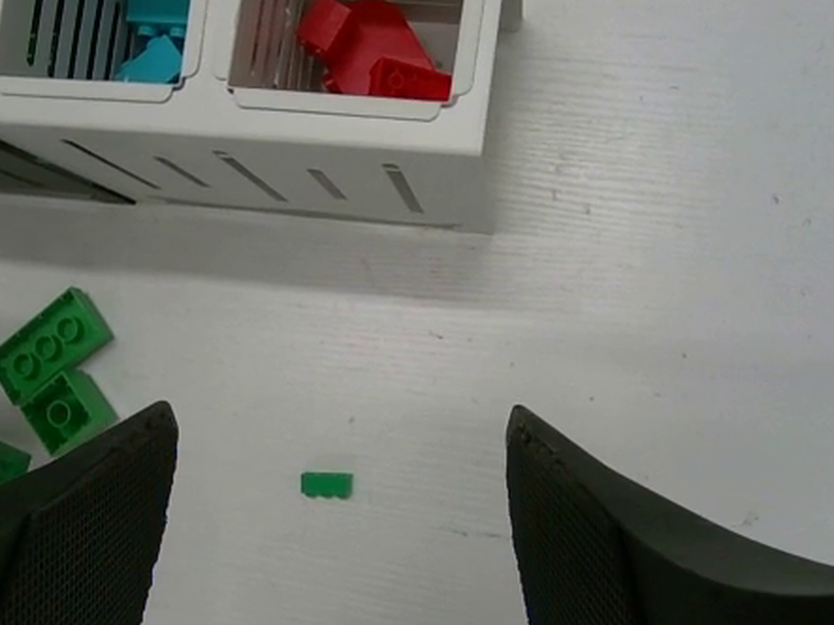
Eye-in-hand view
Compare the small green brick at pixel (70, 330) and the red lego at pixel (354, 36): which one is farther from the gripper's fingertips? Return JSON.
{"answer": "small green brick"}
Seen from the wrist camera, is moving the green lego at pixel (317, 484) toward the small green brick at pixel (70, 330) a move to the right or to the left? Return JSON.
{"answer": "left"}
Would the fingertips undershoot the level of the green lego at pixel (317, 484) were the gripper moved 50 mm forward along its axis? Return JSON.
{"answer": true}
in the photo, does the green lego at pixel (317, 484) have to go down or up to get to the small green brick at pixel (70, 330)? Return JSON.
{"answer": "up"}
